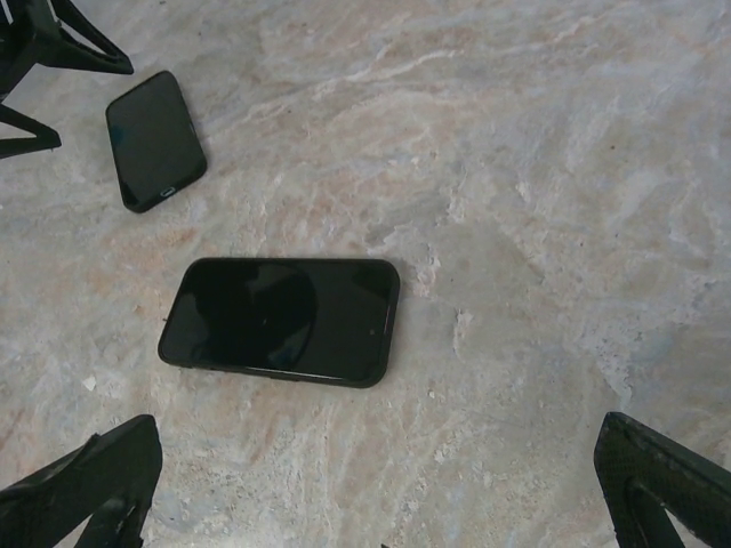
- Does reaching the phone at x=278, y=319 mean moving the hand left or right?
A) right
B) left
- B) left
- What is the remaining forward travel for the fingers to reach the phone at x=278, y=319?
A) 51 millimeters
B) 89 millimeters
C) 154 millimeters
D) 266 millimeters
- C) 154 millimeters
